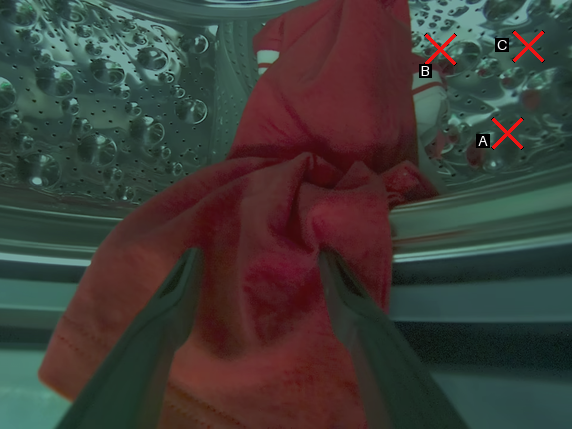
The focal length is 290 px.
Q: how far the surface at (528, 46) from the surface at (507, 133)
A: ~5.8 centimetres
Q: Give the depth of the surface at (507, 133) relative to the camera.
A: ~20.8 centimetres
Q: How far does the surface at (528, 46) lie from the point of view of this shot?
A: ~20.0 centimetres
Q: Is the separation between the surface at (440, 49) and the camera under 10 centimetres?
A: no
